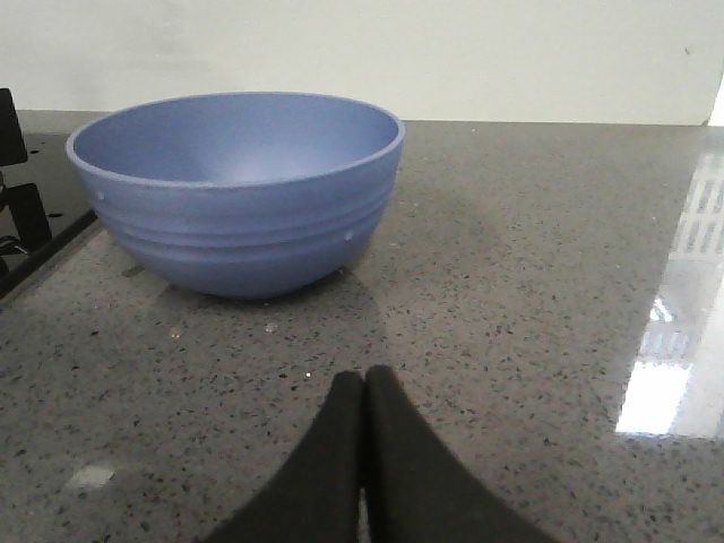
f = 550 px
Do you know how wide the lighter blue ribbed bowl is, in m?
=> 0.121 m
